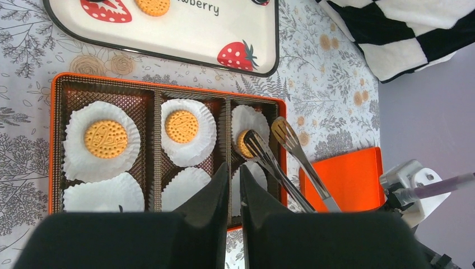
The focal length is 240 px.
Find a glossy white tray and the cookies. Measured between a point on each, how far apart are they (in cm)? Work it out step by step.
Glossy white tray: at (241, 22), depth ≈ 42.8 cm
Cookies: at (106, 138), depth ≈ 29.5 cm
Gap in the image plane ≈ 26.5 cm
Depth gap = 42.8 - 29.5 = 13.3 cm
Distance = √(gap in the image plane² + depth gap²) = √(26.5² + 13.3²) = 29.7 cm
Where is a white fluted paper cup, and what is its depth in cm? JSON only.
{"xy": [101, 193], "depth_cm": 29.2}
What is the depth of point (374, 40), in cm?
56.4
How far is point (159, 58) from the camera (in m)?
0.348
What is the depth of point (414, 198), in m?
0.210
